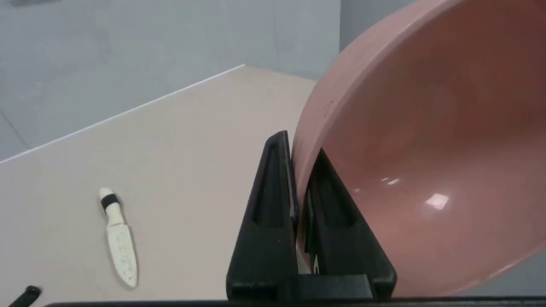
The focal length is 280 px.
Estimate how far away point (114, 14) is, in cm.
62.1
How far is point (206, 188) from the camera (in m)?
0.44
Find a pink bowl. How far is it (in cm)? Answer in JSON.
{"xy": [423, 115], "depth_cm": 14.8}
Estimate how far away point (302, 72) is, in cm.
121.3
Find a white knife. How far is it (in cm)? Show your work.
Location: (118, 231)
Edges: (107, 240), (130, 234)
Apparent size = √((130 − 107)² + (240 − 234)²) = 24 px
Real size ≈ 3.0 cm
Depth = focal length × real size / apparent size = 280 × 3.0 / 24 = 35.0 cm
